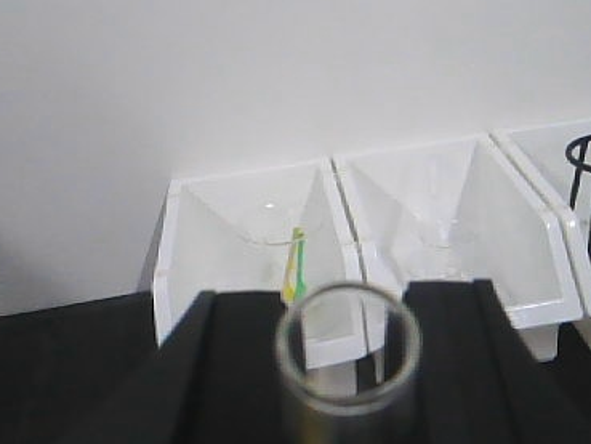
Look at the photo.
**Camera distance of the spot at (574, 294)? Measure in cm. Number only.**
60.4

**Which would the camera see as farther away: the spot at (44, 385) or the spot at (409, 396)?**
spot at (44, 385)

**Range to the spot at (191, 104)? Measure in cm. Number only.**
74.6

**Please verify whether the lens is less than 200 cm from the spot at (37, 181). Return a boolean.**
True

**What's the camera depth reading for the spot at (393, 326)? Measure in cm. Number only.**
9.7

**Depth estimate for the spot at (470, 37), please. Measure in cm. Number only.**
73.8

